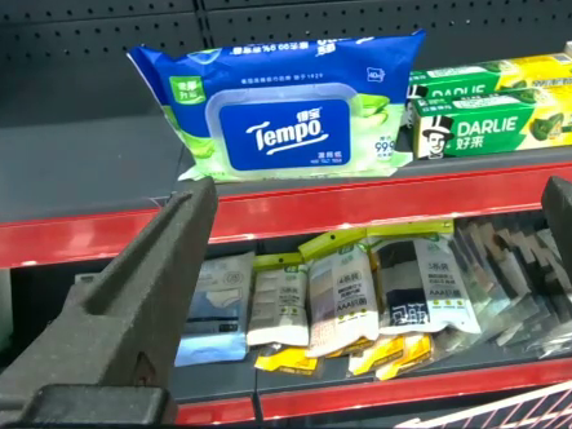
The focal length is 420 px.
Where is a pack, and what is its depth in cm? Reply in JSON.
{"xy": [284, 110], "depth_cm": 32.6}
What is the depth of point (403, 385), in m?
0.738
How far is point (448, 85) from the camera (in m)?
0.422
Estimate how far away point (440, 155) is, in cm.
40.4
